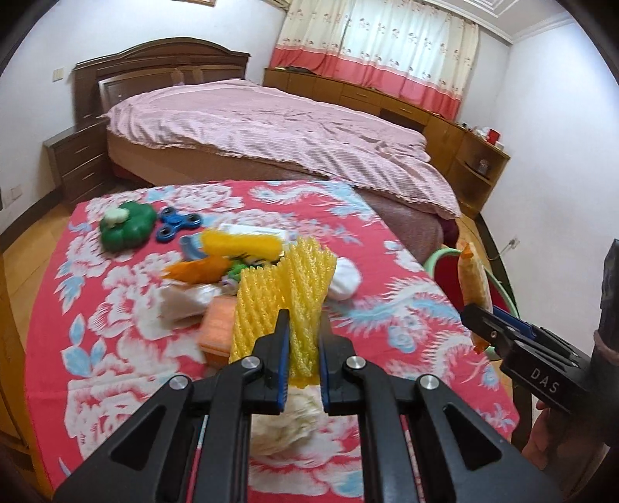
**the depth at the surface at [493, 168]?**
175 centimetres.

**the depth at the surface at [296, 325]?**
11 centimetres.

**the depth at the surface at [151, 253]?**
25 centimetres.

**the depth at the surface at [440, 141]?**
222 centimetres.

**the depth at the surface at [506, 264]?**
127 centimetres.

